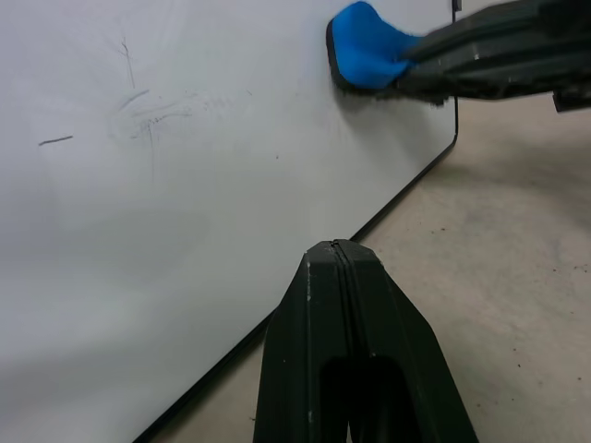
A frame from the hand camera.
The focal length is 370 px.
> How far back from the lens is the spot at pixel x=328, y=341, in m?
0.061 m
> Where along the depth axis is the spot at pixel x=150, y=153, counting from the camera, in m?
0.094 m
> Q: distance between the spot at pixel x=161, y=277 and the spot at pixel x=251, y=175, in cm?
4.2 cm
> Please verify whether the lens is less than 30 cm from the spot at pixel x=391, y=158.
yep
